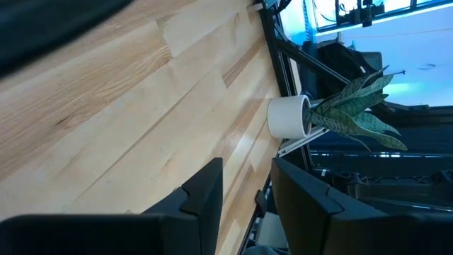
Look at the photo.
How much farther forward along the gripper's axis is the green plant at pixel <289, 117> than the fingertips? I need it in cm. 36.6 centimetres
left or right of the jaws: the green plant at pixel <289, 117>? right
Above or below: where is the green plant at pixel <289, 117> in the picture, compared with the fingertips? above
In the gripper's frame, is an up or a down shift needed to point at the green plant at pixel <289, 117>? down
